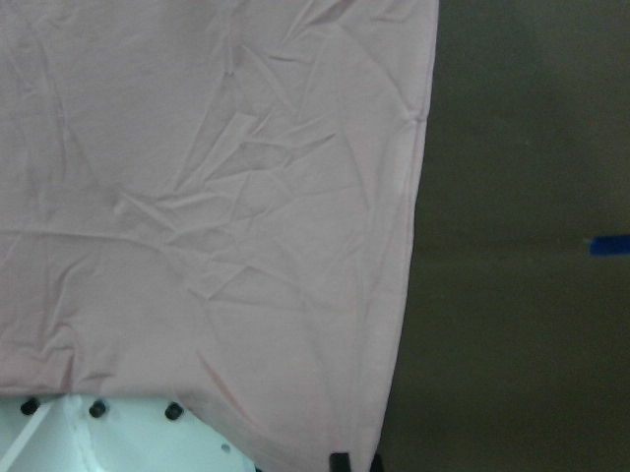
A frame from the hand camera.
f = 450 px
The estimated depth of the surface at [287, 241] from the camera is 26.0 centimetres.
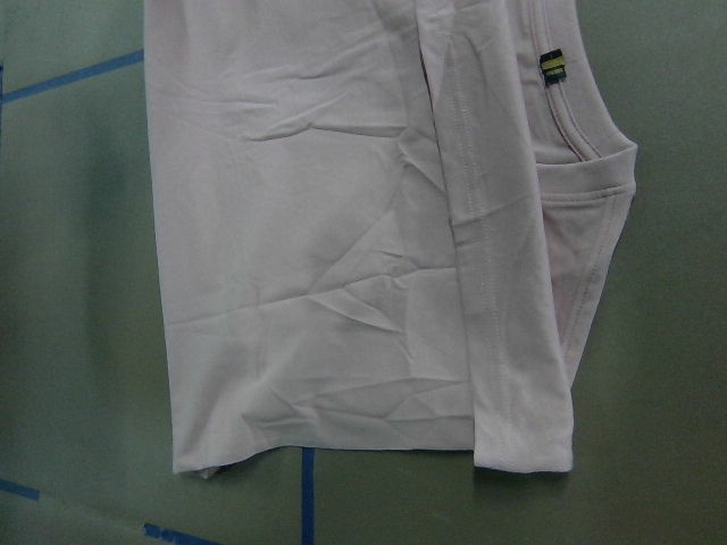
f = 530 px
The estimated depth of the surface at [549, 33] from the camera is 29.6 centimetres.
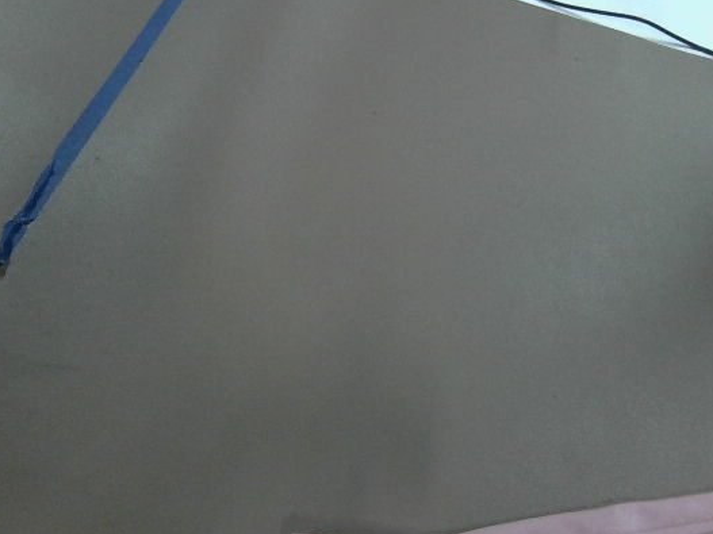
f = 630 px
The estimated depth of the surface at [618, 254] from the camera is 29.1 centimetres.
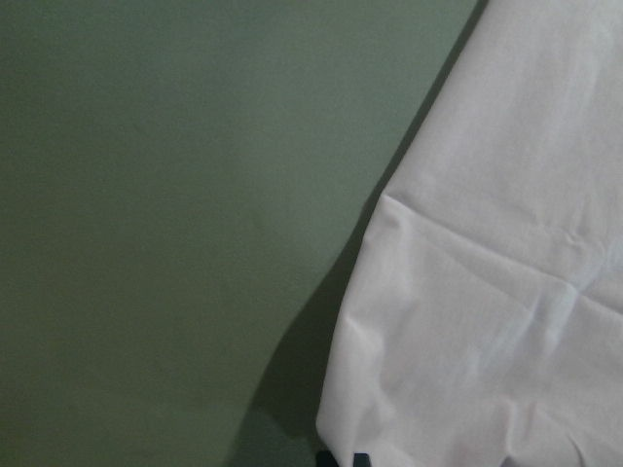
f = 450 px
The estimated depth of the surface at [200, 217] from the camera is 18.5 centimetres.
